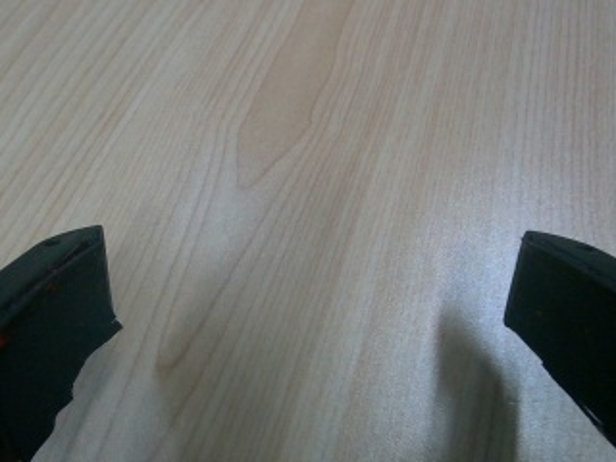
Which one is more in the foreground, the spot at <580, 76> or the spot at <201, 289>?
The spot at <201, 289>
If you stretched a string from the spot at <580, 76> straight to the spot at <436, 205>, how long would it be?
7.7 cm
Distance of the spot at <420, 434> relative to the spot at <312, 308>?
3.9 cm
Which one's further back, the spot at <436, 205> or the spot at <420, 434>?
The spot at <436, 205>
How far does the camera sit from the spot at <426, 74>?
15.5 cm
